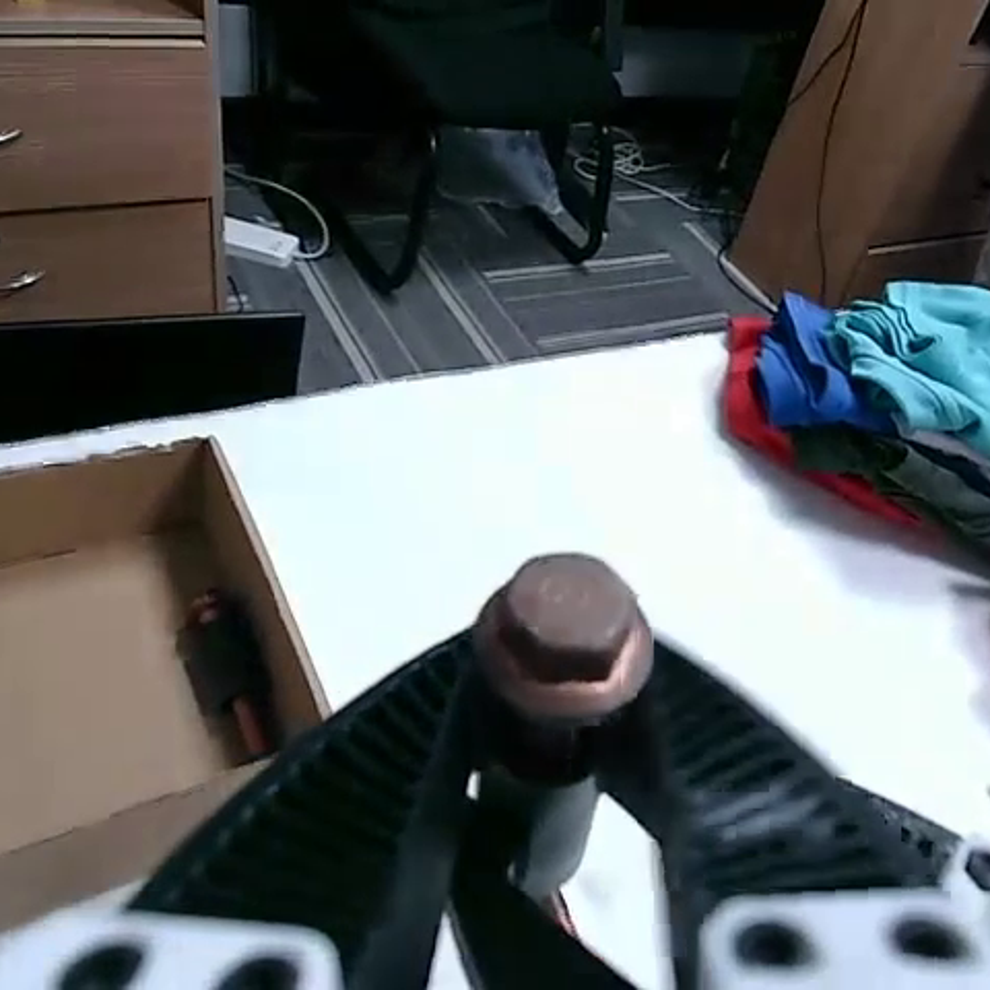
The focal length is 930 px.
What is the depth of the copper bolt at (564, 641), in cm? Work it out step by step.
Physical span ≈ 2.0 cm
Edge pixels: (507, 584), (625, 702)
Span in the image = √((625 − 507)² + (702 − 584)²) = 167 px
Distance = focal length × physical span ÷ span in the image = 930 × 2.0 ÷ 167 = 11.1 cm
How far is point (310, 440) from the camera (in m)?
0.426
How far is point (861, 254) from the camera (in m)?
1.632
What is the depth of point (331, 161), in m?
1.694
